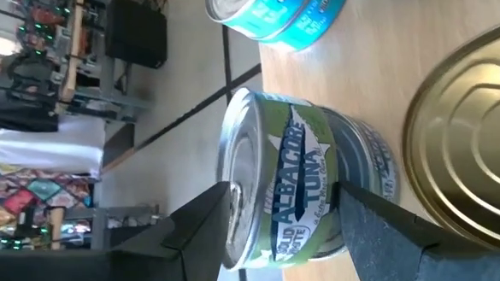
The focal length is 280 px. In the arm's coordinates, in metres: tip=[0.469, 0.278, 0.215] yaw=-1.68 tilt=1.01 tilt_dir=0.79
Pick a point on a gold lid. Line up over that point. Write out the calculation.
Gold lid: at (473, 136)
Going straight down, the gripper lands at: (287, 195)
Gap right in the picture ≈ 0.048 m
Gap up in the picture ≈ 0.025 m
Picture right, in the arm's axes = (cos(yaw), sin(yaw)) = (cos(-1.68), sin(-1.68)) = (-0.109, -0.994)
Picture up, in the arm's axes = (-sin(yaw), cos(yaw)) = (0.994, -0.109)
Move = gap right * picture right + gap up * picture up = 0.048 * (-0.109, -0.994) + 0.025 * (0.994, -0.109) = (0.020, -0.050) m
Target = tip + move = (0.469, 0.278) + (0.020, -0.050) = (0.489, 0.228) m
Distance to move = sqrt(0.020^2 + (-0.050)^2) = 0.054 m
Already lined up (within 0.02 m)? 0.054 >= 0.02, so no
